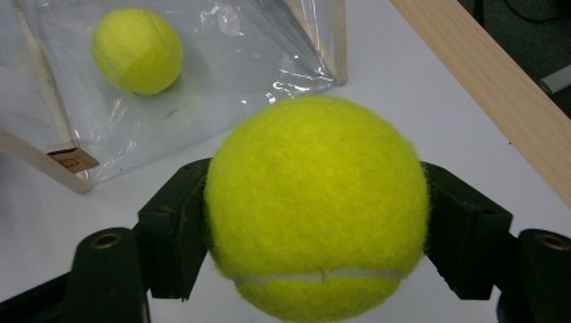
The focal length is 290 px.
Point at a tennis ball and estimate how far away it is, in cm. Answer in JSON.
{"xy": [315, 191], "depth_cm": 6.8}
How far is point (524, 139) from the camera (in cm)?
29.6
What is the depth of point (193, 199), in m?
0.076
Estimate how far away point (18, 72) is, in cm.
26.5
